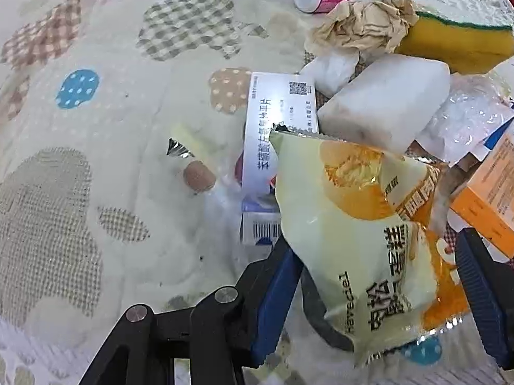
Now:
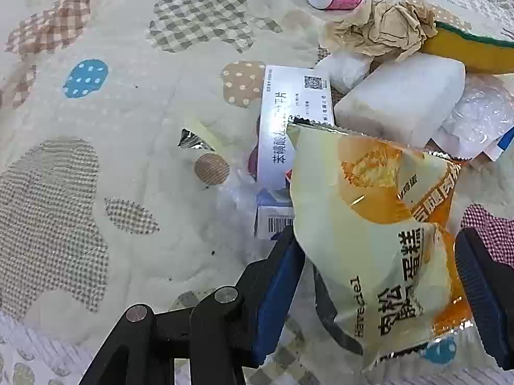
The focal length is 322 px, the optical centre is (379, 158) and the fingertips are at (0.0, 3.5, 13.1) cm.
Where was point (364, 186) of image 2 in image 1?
[348, 186]
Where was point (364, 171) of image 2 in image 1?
[348, 172]
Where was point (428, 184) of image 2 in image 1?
[409, 186]
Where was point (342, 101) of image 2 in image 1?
[325, 106]
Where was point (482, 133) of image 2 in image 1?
[468, 133]
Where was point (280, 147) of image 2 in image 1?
[265, 153]
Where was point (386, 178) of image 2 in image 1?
[369, 177]
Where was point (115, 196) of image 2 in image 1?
[107, 204]
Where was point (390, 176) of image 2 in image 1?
[373, 175]
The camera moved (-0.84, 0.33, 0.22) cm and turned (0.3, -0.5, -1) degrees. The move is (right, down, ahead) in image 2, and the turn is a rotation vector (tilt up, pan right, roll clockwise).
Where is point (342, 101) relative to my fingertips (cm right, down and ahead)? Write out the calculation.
In image 1: (325, 106)
Lens distortion: small
With the camera's turn undone = (325, 106) rotated by (-0.3, 0.5, 1) degrees = (329, 107)
Parallax in x = 329 - 342 = -13 px
Pixels from centre = 329 - 379 = -50 px
Depth = (focal length * move right - pixels from centre * move ahead) / parallax = (322 * (-0.84) - (-50) * 0.22) / (-13) = (-270.48 - (-11)) / (-13) = -259.48 / (-13) = 20.0 cm
Right of the camera = (x - centre x) * depth / focal length = (342 - 379) * 20.0 / 322 = -2.3 cm
Down from the camera = (y - centre y) * depth / focal length = (101 - 158) * 20.0 / 322 = -3.5 cm
From the fingertips = (right, down, depth) - fingertips = (-2.3, -3.5, 20.0) - (0.0, 3.5, 13.1) = (-2.3, -7.0, 6.9) cm
Between the fingers? no
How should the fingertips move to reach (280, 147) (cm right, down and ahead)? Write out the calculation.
In image 1: (265, 153)
Lens distortion: too large to triangulate
Depth: about 17.3 cm
Right of the camera: about -5.5 cm
Down from the camera: about -0.6 cm
From the fingertips = (right, down, depth) - fingertips = (-5.5, -0.6, 17.3) - (0.0, 3.5, 13.1) = (-5.5, -4.1, 4.2) cm
Between the fingers? no
